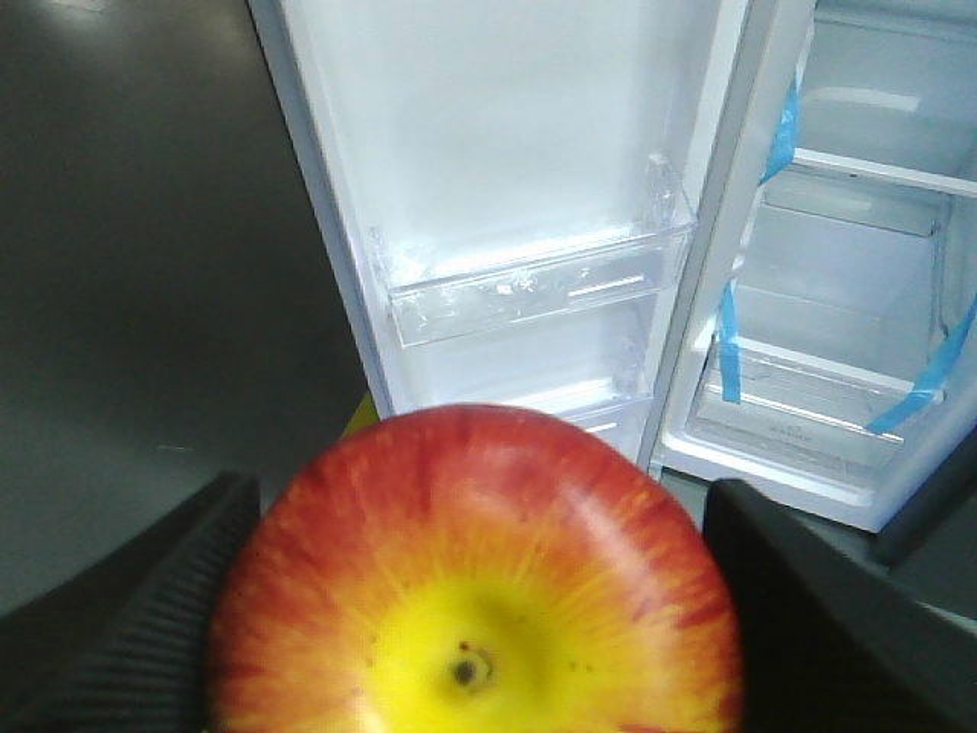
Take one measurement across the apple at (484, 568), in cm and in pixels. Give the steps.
Physical size ≈ 6.1 cm
Endpoints: (232, 568), (716, 568)
Size in pixels = 716 - 232 = 484 px
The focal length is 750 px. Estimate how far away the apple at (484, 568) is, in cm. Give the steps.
Depth = focal length · physical size / size in pixels = 750 · 6.1 / 484 = 9.5 cm
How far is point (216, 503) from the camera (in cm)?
9.9
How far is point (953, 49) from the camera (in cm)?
103.4
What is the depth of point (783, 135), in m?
0.870
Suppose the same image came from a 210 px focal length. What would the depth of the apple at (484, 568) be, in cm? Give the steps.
Depth = focal length · physical size / size in pixels = 210 · 6.1 / 484 = 2.6 cm
